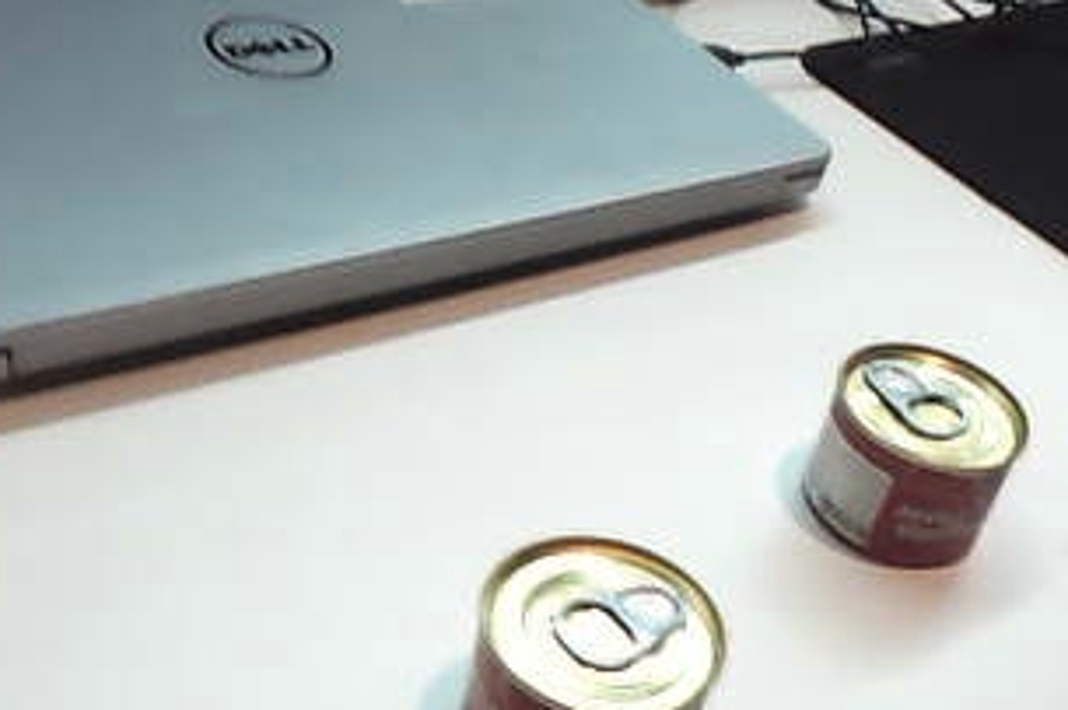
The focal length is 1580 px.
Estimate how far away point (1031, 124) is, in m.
0.662
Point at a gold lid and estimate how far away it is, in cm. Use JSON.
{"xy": [597, 624], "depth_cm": 34.2}
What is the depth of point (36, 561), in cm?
36.7
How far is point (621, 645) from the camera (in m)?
0.339
